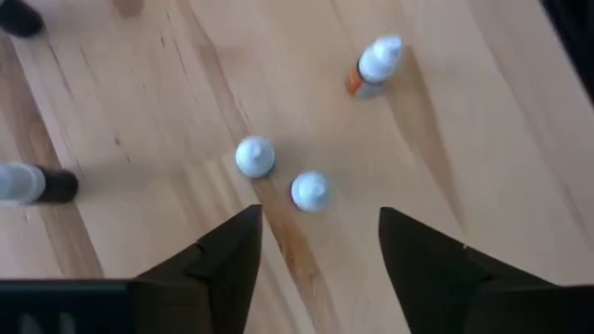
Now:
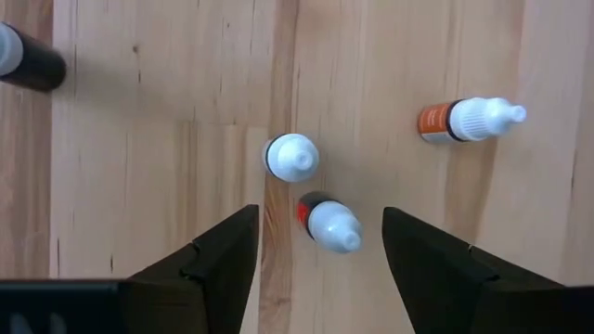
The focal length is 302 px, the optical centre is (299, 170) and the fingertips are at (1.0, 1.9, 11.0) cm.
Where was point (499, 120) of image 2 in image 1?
[387, 53]
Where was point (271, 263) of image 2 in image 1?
[289, 248]
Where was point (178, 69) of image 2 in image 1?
[153, 140]
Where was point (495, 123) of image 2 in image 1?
[386, 57]
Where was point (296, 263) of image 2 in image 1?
[308, 239]
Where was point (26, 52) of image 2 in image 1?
[47, 178]
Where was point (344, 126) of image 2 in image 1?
[292, 119]
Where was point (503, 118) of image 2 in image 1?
[387, 49]
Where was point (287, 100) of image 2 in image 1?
[240, 123]
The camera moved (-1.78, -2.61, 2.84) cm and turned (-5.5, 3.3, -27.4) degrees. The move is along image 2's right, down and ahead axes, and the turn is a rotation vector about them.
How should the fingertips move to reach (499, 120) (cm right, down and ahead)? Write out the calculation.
Match in image 1: (387, 53)
Lens distortion: small
With the camera's turn undone = (387, 53) rotated by (5.5, -3.3, 27.4) degrees = (423, 74)
Shift in x = 423 − 499 = -76 px
Pixels from centre = 423 − 299 = 124 px
Depth = (focal length × move right − pixels from centre × move ahead) / shift = (302 × (-1.78) − 124 × 2.84) / (-76) = (-537.56 − 352.16) / (-76) = -889.72 / (-76) = 11.7 cm
Right of the camera ≈ 7.9 cm
Down from the camera ≈ -2.0 cm
Offset = (right, down, depth) − fingertips = (7.9, -2.0, 11.7) − (1.0, 1.9, 11.0) = (6.9, -3.9, 0.7) cm
If I closed now, would that point be between the fingertips? no
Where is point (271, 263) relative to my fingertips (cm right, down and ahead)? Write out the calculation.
Match in image 1: (289, 248)
Lens distortion: small
With the camera's turn undone = (289, 248) rotated by (5.5, -3.3, 27.4) degrees = (245, 202)
Shift in y = 202 − 263 = -61 px
Pixels from centre = 202 − 170 = 32 px
Depth = (focal length × move down − pixels from centre × move ahead) / shift = (302 × (-2.61) − 32 × 2.84) / (-61) = (-788.22 − 90.88) / (-61) = -879.1 / (-61) = 14.4 cm
Right of the camera = (x − centre x) × depth / focal length = (271 − 299) × 14.4 / 302 = -1.3 cm
Down from the camera = (y − centre y) × depth / focal length = (263 − 170) × 14.4 / 302 = 4.4 cm
Offset = (right, down, depth) − fingertips = (-1.3, 4.4, 14.4) − (1.0, 1.9, 11.0) = (-2.3, 2.5, 3.4) cm
If I closed now, would that point be between the fingertips? no
